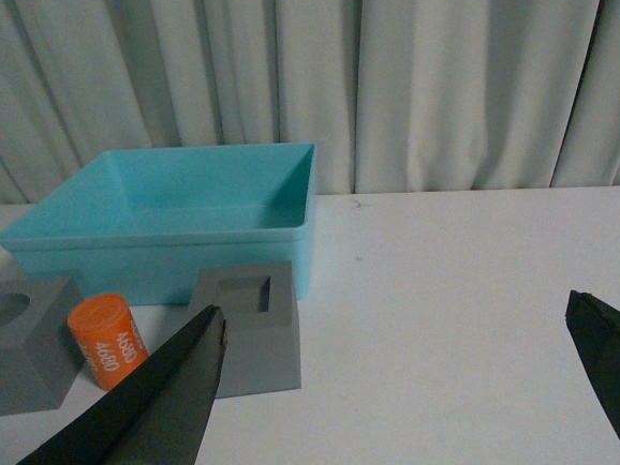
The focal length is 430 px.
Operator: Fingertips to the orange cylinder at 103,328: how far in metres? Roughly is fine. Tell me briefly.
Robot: The fingertips are 0.34m from the orange cylinder at 103,328.
